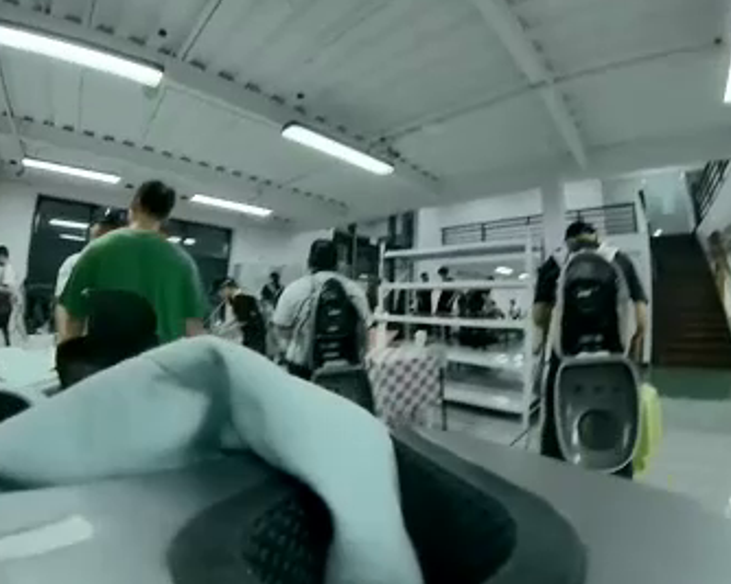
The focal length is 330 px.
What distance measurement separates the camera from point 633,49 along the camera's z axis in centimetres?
143.6

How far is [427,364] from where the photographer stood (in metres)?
2.600

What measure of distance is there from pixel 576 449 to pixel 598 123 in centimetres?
286.3

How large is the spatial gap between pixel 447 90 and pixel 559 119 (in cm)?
94.7

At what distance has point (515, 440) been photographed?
256.3 centimetres

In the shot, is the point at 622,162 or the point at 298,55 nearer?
the point at 298,55

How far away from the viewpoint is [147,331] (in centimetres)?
107.1

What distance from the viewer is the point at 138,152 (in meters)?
3.234

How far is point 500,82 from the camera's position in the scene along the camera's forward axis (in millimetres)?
2066

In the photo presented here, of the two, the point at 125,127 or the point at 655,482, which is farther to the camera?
the point at 125,127

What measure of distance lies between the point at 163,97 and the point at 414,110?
2.201 m

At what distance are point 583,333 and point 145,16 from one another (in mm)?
2989

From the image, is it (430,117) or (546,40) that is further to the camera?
(430,117)

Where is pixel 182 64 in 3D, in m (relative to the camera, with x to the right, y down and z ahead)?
(-1.364, -1.626, 1.929)

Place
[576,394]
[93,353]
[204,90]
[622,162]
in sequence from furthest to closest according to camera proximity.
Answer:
[622,162]
[204,90]
[576,394]
[93,353]

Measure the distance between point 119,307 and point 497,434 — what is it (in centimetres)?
290.7

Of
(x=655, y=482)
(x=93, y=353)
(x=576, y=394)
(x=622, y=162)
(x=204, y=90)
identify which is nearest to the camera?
(x=93, y=353)

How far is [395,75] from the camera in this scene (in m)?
2.127

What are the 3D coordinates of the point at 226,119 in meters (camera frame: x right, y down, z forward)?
(-1.331, -1.603, 2.750)

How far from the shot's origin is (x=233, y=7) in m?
1.494

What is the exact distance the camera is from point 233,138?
10.297 ft

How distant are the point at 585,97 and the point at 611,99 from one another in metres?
0.233

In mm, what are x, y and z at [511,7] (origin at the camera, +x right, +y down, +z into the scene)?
(822, -1631, 1395)
